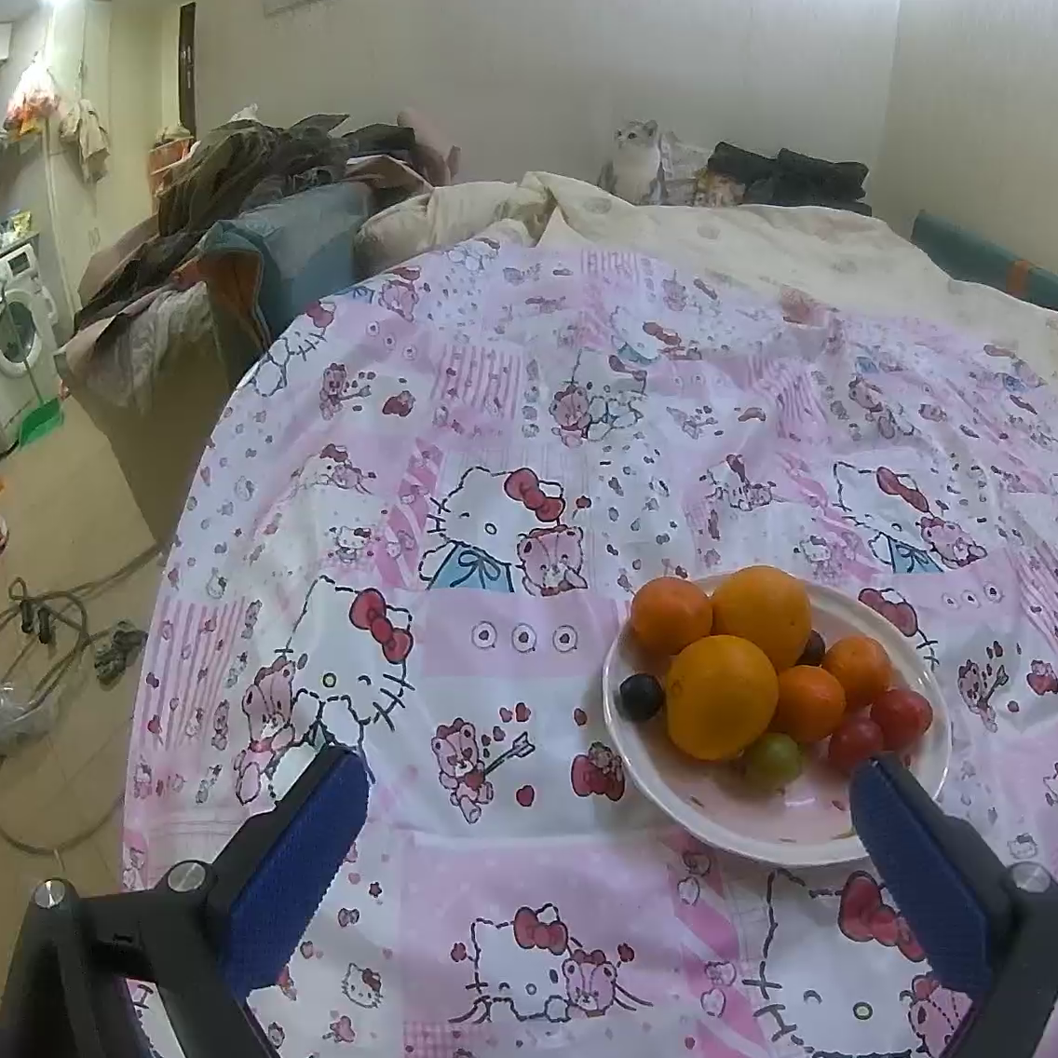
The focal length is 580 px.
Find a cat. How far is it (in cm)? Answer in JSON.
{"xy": [637, 156], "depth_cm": 108.1}
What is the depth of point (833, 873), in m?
0.241
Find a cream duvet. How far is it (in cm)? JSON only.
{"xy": [791, 236], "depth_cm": 108.6}
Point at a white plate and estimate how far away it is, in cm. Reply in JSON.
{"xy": [800, 846], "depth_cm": 23.3}
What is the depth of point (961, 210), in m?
1.072
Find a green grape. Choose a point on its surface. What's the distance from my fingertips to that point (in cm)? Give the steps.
Where the fingertips would meet: at (606, 740), depth: about 13.1 cm
Green grape: at (774, 759), depth: about 26.7 cm
Ahead = object depth - fingertip depth = 26.7 - 13.1 = 13.6 cm
Right of the fingertips: about 8.3 cm
Down from the fingertips: about 4.9 cm
Total distance = sqrt(ahead^2 + right^2 + down^2) = sqrt(13.6^2 + 8.3^2 + 4.9^2) = 16.7 cm
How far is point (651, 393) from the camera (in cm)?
52.7
